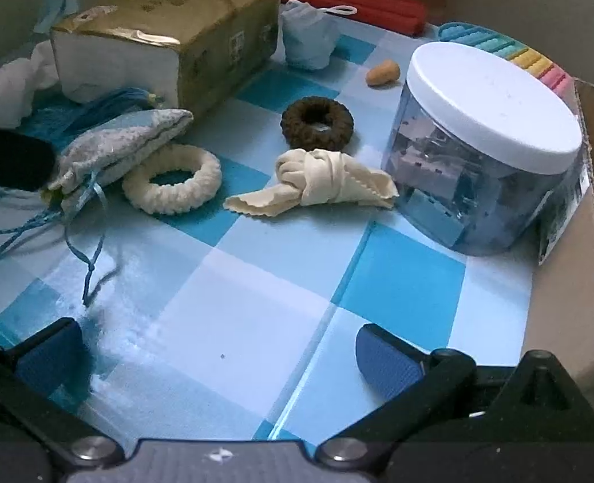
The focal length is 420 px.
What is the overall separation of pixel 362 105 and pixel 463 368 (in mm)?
234

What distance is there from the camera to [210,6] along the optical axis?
0.737ft

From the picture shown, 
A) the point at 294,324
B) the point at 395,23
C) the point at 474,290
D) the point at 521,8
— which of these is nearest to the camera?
the point at 294,324

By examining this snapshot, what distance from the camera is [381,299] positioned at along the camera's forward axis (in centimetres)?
18.5

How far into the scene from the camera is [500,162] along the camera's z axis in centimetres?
17.0

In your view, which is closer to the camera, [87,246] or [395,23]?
[87,246]

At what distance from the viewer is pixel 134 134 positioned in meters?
0.177

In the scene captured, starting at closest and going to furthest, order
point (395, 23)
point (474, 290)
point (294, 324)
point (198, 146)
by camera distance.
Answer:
point (294, 324), point (474, 290), point (198, 146), point (395, 23)

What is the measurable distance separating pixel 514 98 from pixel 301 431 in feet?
0.589

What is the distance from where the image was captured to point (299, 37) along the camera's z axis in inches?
11.16

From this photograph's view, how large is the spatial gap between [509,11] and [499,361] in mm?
1084

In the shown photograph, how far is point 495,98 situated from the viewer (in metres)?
0.181

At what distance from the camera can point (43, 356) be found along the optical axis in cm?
9.9

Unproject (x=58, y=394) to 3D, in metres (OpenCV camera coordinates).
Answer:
(-0.084, 0.057, 0.130)

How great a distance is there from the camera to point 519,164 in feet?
0.545

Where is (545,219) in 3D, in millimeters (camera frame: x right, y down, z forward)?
(143, -11, 213)

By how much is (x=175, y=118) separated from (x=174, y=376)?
118 mm

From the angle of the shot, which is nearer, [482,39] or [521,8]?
[482,39]

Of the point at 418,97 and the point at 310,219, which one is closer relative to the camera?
the point at 418,97

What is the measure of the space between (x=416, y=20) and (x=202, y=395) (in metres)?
0.416

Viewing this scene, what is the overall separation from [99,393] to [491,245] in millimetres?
193

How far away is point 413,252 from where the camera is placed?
0.676 ft

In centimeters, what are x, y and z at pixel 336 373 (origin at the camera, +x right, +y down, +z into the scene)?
(1.6, 5.0, 15.8)
